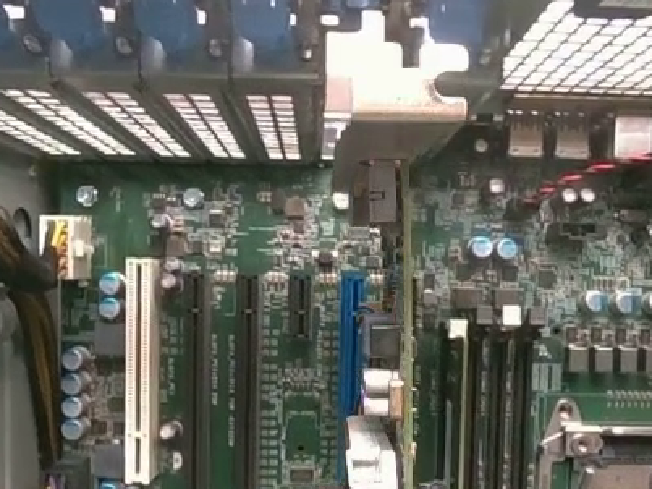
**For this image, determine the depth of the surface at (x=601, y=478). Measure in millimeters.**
248 mm

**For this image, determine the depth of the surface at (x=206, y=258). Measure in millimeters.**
255 mm

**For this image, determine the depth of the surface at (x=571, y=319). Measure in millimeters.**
254 mm

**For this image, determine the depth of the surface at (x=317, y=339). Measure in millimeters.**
252 mm

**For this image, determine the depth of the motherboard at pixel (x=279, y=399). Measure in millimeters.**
251 mm

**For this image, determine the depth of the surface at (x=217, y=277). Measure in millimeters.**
254 mm

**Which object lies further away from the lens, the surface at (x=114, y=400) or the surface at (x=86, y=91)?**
the surface at (x=114, y=400)

